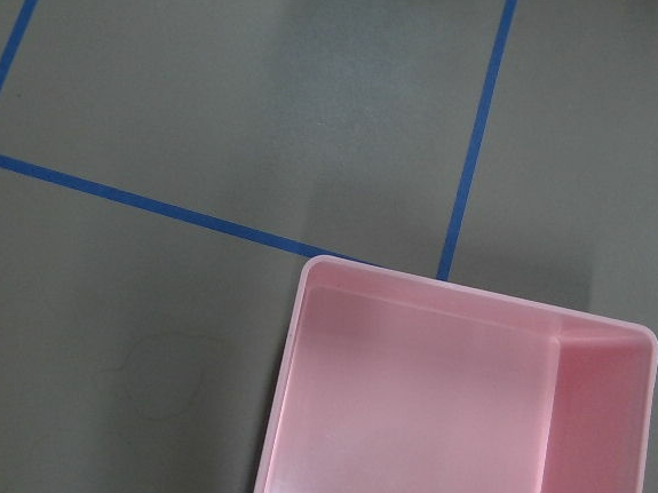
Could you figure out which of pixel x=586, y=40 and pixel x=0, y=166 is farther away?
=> pixel x=586, y=40
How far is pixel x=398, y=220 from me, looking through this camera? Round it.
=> 46 cm
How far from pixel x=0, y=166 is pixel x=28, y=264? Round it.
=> 8 cm
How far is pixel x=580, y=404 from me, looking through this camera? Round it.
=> 42 cm
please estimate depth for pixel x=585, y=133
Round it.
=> 49 cm
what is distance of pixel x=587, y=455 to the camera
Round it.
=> 40 cm
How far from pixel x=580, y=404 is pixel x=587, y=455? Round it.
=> 4 cm
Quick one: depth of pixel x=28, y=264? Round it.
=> 42 cm
